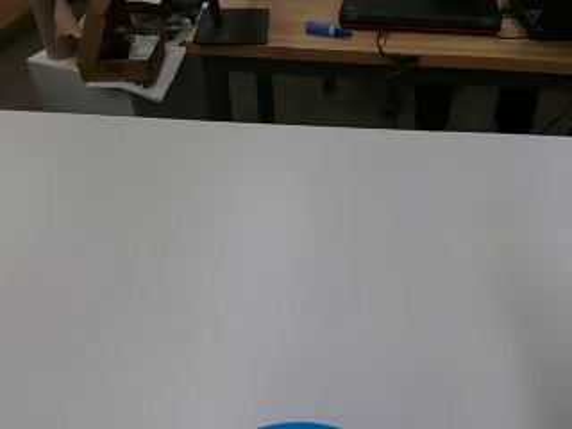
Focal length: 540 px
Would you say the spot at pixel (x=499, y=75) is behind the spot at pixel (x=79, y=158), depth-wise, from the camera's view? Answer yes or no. yes
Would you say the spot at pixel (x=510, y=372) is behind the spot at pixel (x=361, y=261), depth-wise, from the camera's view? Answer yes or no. no
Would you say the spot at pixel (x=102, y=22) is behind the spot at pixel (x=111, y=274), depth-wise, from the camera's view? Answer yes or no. yes
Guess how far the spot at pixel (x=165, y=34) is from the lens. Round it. About 145cm.
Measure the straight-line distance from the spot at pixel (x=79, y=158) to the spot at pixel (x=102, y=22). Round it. That's roughly 72cm.
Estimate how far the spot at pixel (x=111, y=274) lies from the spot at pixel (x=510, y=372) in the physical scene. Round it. Roughly 39cm.
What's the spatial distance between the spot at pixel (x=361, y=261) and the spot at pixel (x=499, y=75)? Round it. ~70cm
